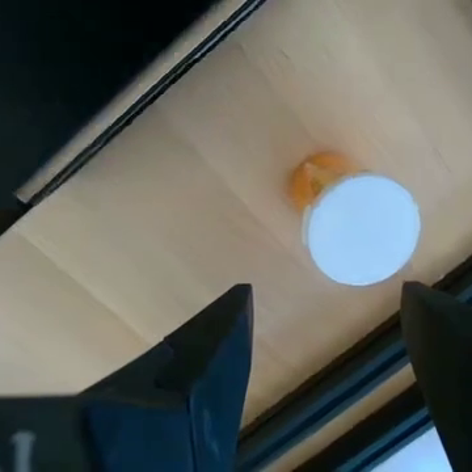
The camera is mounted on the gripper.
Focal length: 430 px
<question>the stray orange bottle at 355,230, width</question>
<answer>4.1cm</answer>
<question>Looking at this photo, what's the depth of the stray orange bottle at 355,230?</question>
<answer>15.6cm</answer>
